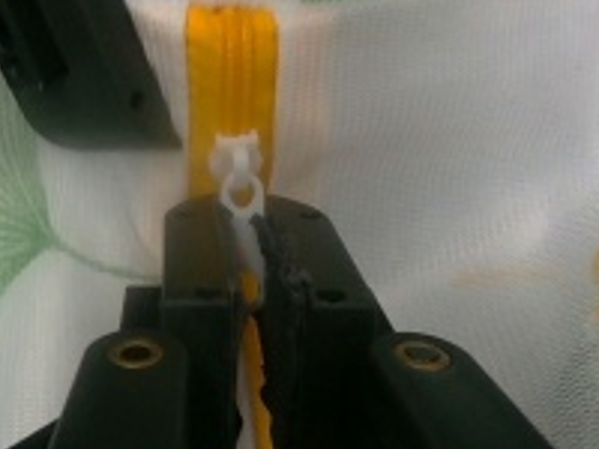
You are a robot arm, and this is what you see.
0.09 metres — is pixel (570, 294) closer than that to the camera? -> no
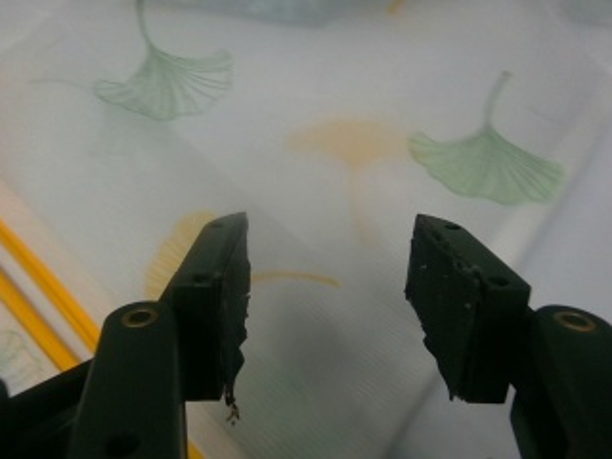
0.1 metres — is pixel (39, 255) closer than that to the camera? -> no
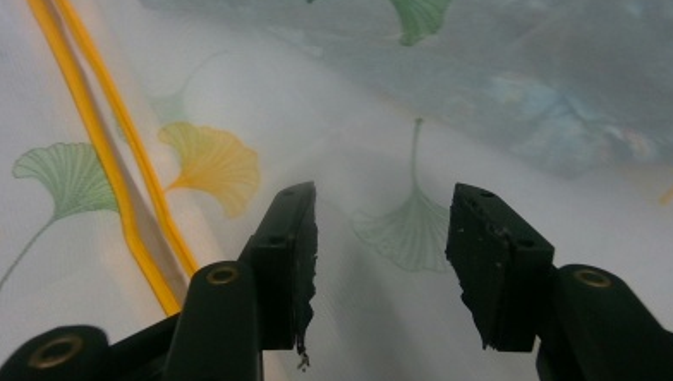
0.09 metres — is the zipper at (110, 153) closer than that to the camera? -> no
